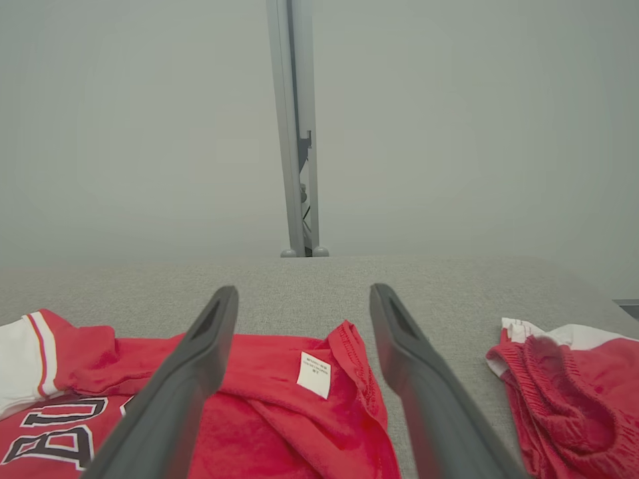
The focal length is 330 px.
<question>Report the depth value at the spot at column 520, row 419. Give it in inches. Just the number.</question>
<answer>8.9</answer>
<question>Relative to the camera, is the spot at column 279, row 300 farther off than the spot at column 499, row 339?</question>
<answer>yep</answer>
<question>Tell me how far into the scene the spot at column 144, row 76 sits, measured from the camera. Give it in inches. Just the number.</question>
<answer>25.0</answer>
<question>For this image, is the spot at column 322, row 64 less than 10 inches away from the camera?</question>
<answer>nope</answer>
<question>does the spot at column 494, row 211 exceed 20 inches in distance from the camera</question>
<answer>yep</answer>
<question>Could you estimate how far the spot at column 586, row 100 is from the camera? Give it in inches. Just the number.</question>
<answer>25.4</answer>
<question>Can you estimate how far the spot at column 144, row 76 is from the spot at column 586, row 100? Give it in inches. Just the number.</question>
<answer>32.9</answer>
